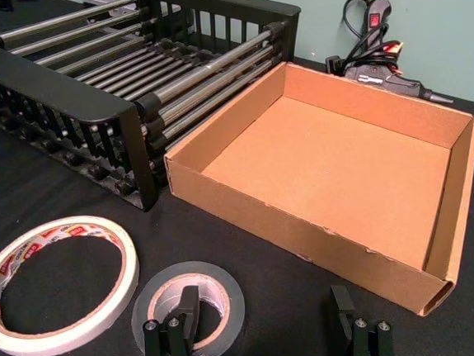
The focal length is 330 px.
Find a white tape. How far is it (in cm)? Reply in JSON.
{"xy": [62, 341], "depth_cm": 17.0}
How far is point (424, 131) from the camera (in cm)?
32.2
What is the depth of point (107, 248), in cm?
22.6
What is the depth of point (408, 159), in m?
0.306
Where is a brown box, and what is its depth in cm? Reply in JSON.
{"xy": [347, 173], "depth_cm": 28.9}
